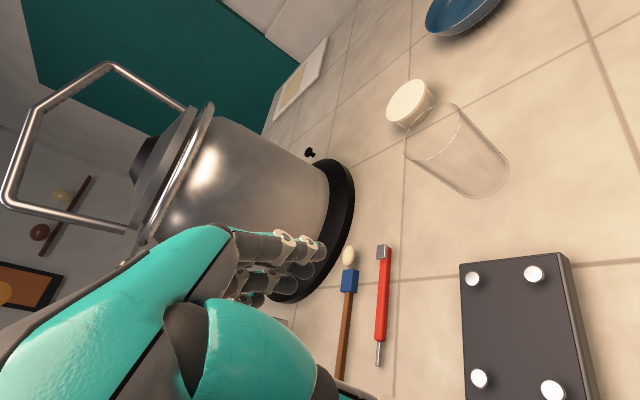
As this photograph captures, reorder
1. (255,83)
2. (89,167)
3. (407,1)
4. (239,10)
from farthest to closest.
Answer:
(89,167) > (255,83) > (239,10) > (407,1)

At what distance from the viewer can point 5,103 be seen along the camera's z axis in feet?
10.800

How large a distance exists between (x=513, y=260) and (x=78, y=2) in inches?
113.08

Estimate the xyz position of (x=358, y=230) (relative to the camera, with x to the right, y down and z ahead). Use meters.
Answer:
(0.095, 0.075, 0.721)

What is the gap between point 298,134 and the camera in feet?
4.505

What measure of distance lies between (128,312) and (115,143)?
4457 mm

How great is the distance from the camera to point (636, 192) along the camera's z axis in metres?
0.339

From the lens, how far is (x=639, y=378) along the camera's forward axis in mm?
282

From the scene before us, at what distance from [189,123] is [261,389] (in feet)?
2.254

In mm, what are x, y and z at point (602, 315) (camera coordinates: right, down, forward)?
(309, 126, 320)

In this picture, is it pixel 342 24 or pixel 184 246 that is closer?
pixel 184 246

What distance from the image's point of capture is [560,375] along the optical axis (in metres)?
0.304

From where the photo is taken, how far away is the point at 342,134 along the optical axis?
1.005m

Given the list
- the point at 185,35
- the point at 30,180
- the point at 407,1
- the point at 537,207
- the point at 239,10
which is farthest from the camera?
the point at 30,180

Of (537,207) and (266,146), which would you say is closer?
(537,207)

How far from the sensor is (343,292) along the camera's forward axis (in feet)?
2.133

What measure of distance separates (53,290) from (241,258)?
189.64 inches

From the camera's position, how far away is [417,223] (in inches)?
22.85

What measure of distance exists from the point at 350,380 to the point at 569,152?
524 mm

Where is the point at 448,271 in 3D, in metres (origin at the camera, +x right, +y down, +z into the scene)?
(0.213, 0.119, 0.486)

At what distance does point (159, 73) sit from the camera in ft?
8.005

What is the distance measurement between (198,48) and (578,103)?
2.357 meters

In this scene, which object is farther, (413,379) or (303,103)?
(303,103)
